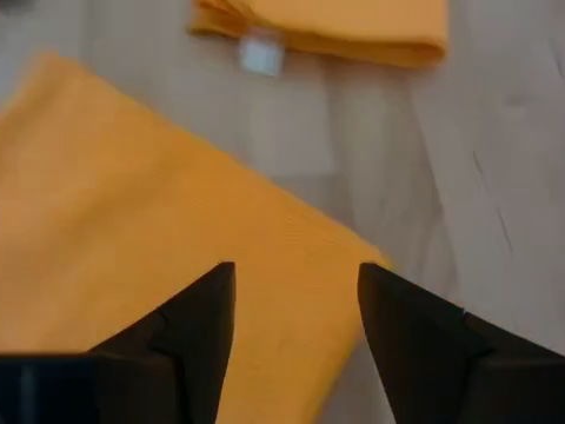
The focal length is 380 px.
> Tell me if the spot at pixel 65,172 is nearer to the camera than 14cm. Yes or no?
No.
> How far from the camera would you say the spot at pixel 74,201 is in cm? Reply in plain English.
Roughly 16.9cm from the viewpoint.
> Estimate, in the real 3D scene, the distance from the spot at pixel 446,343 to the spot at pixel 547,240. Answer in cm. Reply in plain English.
My estimate is 15.7cm.
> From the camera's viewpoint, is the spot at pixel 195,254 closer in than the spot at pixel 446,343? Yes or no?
No.
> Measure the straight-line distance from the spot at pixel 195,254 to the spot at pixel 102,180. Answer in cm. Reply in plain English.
About 5.7cm.
